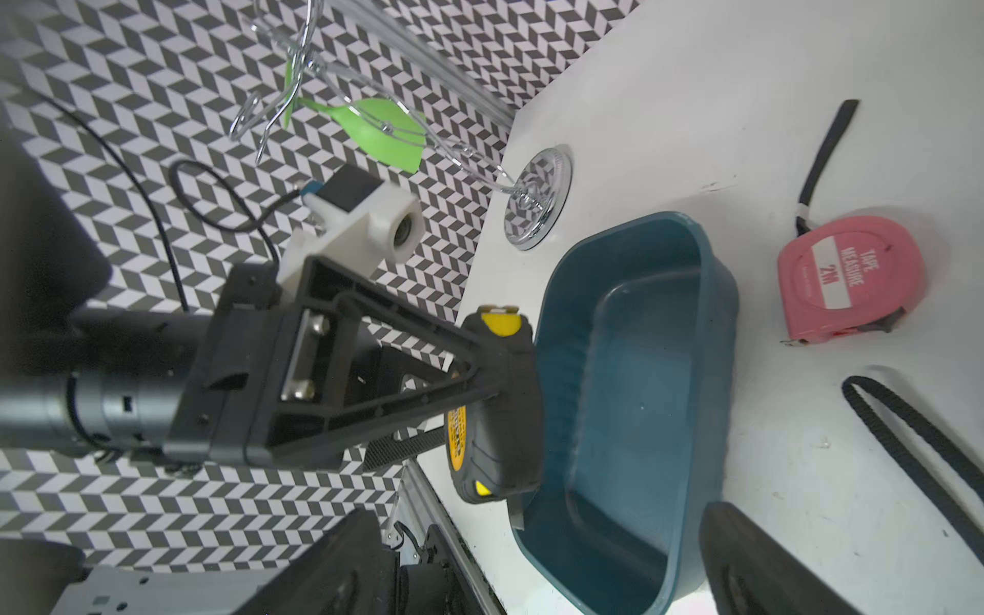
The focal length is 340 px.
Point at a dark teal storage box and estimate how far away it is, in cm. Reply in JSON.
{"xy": [640, 300], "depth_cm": 29.9}
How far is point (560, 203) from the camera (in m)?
0.452
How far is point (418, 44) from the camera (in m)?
0.604
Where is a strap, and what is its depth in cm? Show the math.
Pixel: (842, 120)
Opposite edges: (797, 231), (848, 99)
Apparent size = sqrt((848 - 797)^2 + (231 - 99)^2) = 142 px
Real size: about 8.4 cm
Depth = focal length * real size / apparent size = 340 * 8.4 / 142 = 20.1 cm
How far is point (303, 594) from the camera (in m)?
0.063
